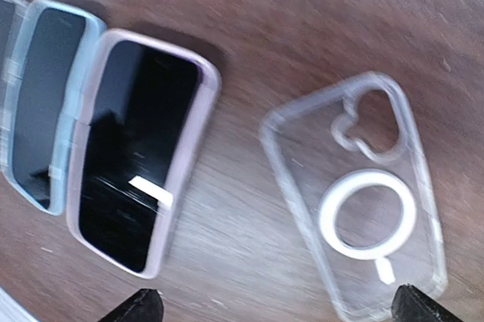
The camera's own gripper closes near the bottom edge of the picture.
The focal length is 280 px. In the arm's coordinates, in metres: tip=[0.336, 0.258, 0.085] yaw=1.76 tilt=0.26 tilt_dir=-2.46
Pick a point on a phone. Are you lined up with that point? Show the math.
Phone: pixel (151, 92)
Where the gripper would land: (292, 227)
Error right in the picture ≈ -0.075 m
Error up in the picture ≈ 0.082 m
Picture right, in the arm's axes = (cos(yaw), sin(yaw)) = (cos(1.76), sin(1.76)) = (-0.188, 0.982)
Picture up, in the arm's axes = (-sin(yaw), cos(yaw)) = (-0.982, -0.188)
Move = error right * picture right + error up * picture up = -0.075 * (-0.188, 0.982) + 0.082 * (-0.982, -0.188) = (-0.066, -0.089) m
Target = tip + move = (0.336, 0.258) + (-0.066, -0.089) = (0.270, 0.169) m
Distance to move = sqrt((-0.066)^2 + (-0.089)^2) = 0.111 m
Lined up (within 0.02 m)? 0.111 >= 0.02, so no
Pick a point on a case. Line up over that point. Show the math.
Case: pixel (47, 63)
Where the gripper would land: (292, 227)
Error right in the picture ≈ -0.163 m
Error up in the picture ≈ 0.111 m
Picture right, in the arm's axes = (cos(yaw), sin(yaw)) = (cos(1.76), sin(1.76)) = (-0.188, 0.982)
Picture up, in the arm's axes = (-sin(yaw), cos(yaw)) = (-0.982, -0.188)
Move = error right * picture right + error up * picture up = -0.163 * (-0.188, 0.982) + 0.111 * (-0.982, -0.188) = (-0.078, -0.181) m
Target = tip + move = (0.336, 0.258) + (-0.078, -0.181) = (0.258, 0.077) m
Distance to move = sqrt((-0.078)^2 + (-0.181)^2) = 0.197 m
Lined up already (within 0.02 m)? 0.197 >= 0.02, so no
